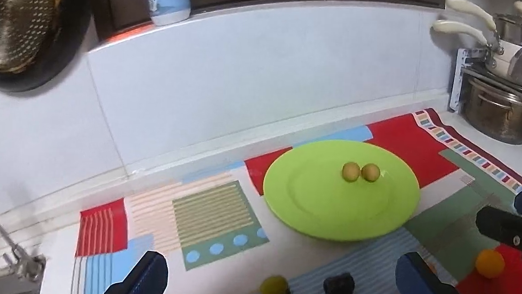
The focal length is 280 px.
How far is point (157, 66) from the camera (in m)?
0.328
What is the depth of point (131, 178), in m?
0.385
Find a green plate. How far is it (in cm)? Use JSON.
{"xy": [308, 193], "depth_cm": 38.3}
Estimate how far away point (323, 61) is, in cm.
42.4
